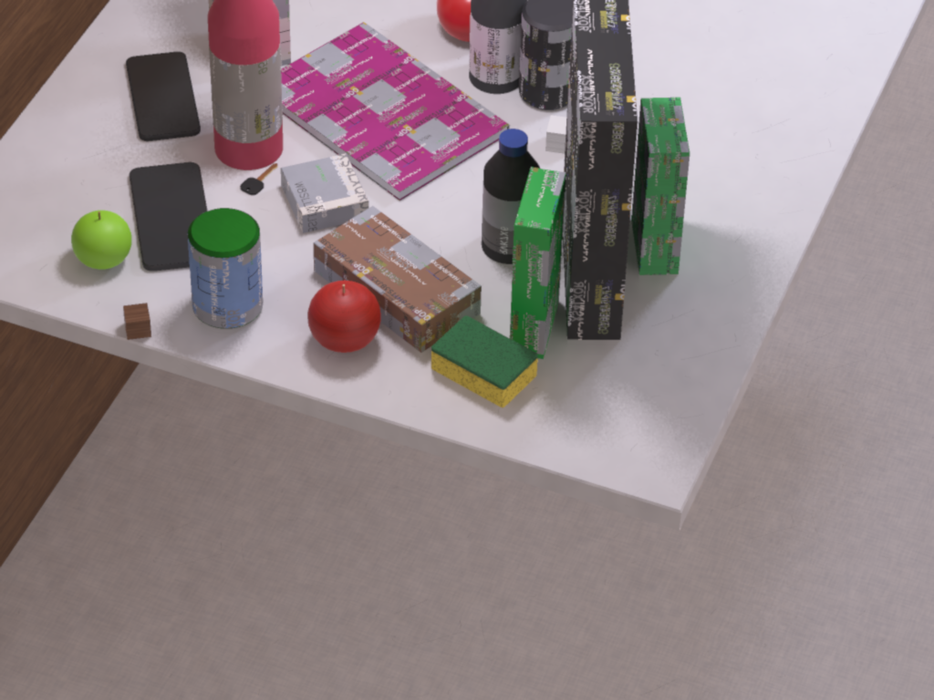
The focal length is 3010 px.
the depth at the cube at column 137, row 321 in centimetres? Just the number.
310
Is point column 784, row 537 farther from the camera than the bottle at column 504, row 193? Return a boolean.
True
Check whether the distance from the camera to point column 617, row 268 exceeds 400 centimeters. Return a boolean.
False
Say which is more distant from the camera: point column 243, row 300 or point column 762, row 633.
point column 762, row 633
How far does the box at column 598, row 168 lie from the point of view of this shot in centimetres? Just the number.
295
